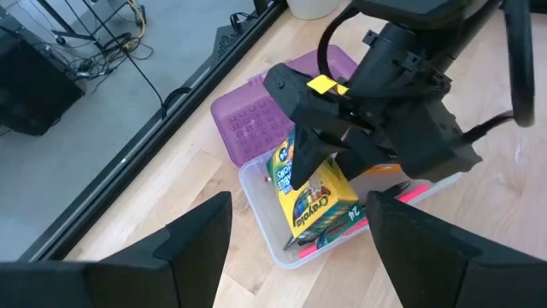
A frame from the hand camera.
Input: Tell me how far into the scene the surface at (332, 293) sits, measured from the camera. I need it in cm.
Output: 27.6 centimeters
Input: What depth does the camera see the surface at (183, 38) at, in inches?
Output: 90.0 inches
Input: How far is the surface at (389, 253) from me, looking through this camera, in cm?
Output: 8.9 centimeters
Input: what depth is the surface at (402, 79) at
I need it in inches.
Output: 7.5 inches
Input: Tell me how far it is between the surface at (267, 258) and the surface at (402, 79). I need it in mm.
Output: 227 millimeters
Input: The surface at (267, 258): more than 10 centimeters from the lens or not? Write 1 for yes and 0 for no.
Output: 1
